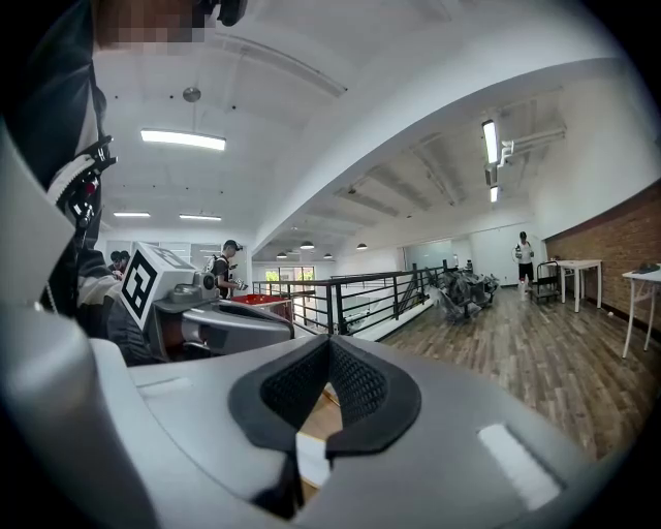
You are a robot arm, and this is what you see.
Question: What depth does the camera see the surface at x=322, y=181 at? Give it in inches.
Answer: Close to 73.3 in.

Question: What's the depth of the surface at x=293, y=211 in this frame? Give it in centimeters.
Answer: 251.4 cm, roughly.

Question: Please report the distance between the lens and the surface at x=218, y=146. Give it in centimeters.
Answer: The camera is 155.8 cm from the surface at x=218, y=146.

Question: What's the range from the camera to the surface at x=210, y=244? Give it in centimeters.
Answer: Roughly 455.0 cm.

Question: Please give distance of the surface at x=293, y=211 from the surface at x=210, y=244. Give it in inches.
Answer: I get 160.7 in.

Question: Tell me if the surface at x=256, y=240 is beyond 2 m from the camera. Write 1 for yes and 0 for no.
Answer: 1

